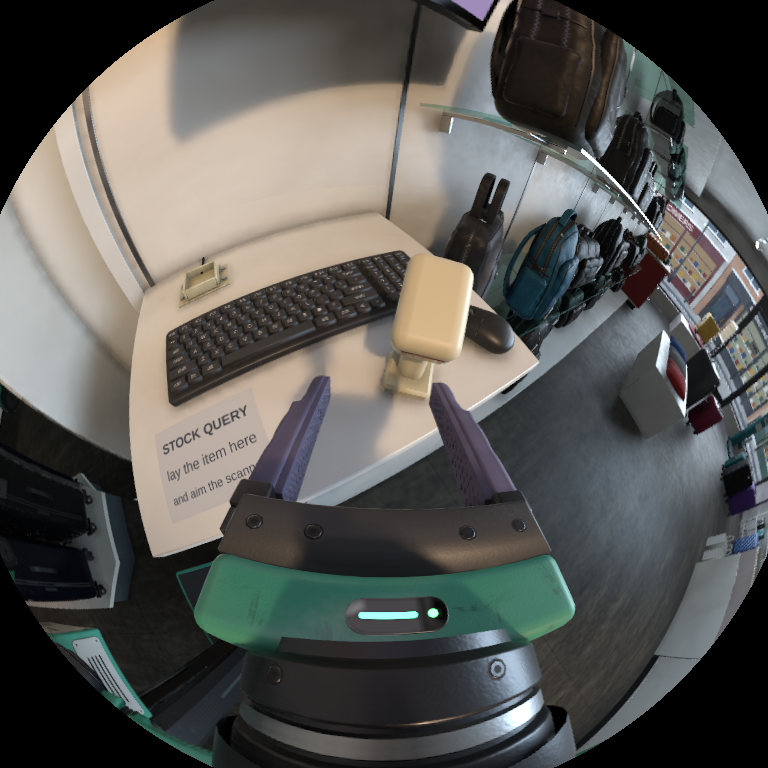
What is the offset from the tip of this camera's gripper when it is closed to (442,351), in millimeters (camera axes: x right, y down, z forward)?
(45, -28, 12)

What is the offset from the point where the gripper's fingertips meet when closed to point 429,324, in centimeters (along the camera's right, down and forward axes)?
(3.5, -4.8, 1.0)

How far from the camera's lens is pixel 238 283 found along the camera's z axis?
377mm

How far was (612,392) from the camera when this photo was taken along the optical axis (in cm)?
146.4

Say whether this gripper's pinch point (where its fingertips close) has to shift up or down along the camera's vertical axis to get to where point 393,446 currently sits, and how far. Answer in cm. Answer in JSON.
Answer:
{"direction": "down", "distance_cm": 6.3}

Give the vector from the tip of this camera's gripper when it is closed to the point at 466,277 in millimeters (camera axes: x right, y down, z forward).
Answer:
(67, -88, 11)

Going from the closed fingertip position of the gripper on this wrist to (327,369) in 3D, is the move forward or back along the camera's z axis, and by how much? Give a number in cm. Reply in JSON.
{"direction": "forward", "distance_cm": 13.8}

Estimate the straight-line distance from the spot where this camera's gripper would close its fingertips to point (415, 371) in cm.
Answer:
11.6

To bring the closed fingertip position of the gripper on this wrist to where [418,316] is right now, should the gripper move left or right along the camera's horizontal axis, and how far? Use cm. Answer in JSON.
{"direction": "right", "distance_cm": 2.7}

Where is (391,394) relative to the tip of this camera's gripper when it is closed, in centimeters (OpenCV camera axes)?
(1.1, 0.8, 13.0)

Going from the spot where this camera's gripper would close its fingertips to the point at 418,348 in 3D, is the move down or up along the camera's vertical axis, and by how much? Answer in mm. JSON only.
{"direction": "up", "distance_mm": 30}

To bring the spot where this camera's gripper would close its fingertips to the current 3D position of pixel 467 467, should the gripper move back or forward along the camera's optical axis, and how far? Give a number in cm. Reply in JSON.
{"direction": "back", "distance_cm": 7.3}

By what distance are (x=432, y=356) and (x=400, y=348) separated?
25mm

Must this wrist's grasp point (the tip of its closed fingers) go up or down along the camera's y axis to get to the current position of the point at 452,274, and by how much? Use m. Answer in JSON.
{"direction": "up", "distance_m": 0.089}

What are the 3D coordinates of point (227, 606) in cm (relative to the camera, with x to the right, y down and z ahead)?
(-3.0, 4.2, 2.8)

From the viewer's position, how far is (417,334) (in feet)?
0.59

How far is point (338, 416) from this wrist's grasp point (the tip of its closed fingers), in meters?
0.12

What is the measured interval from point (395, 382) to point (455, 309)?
129mm

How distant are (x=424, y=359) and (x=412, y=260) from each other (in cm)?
8.0

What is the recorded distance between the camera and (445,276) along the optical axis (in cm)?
17.8
